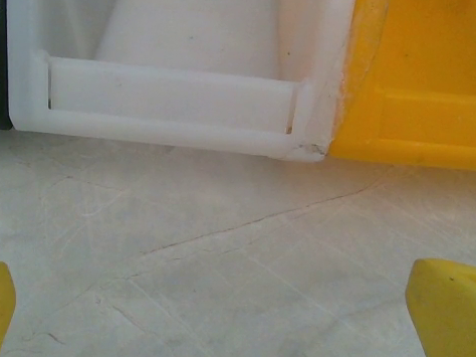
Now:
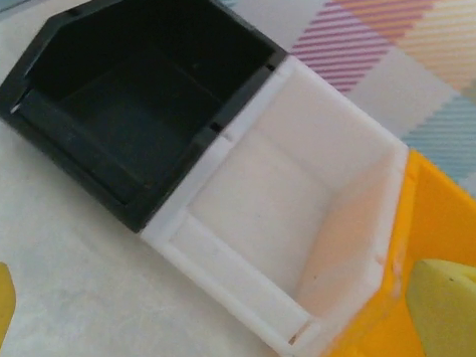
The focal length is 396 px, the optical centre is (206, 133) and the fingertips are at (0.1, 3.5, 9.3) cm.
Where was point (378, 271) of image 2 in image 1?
out of view
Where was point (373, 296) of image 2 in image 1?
out of view
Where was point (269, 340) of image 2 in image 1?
[259, 147]
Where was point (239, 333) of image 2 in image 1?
[229, 169]
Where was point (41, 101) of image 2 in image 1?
out of view
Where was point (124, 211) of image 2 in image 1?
out of view
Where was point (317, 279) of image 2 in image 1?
[292, 50]
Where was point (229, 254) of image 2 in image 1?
[142, 73]
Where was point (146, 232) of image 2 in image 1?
[14, 117]
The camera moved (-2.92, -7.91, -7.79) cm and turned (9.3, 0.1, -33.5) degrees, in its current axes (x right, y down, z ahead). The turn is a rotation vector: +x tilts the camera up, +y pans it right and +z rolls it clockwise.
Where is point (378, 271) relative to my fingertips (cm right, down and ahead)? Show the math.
Match in image 1: out of view, so can't triangulate
Depth by eye ≈ 21.9 cm
Right of the camera ≈ 9.7 cm
Down from the camera ≈ 7.7 cm
Offset = (right, down, depth) - fingertips = (9.7, 7.7, 21.9) - (0.1, 3.5, 9.3) = (9.6, 4.2, 12.6) cm
Between the fingers? no
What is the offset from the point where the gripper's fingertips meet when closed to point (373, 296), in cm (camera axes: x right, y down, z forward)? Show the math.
Match in image 1: out of view, so can't triangulate
Depth by eye ≈ 21.3 cm
Right of the camera ≈ 9.1 cm
Down from the camera ≈ 8.9 cm
Offset = (right, down, depth) - fingertips = (9.1, 8.9, 21.3) - (0.1, 3.5, 9.3) = (9.0, 5.4, 12.0) cm
Between the fingers? no
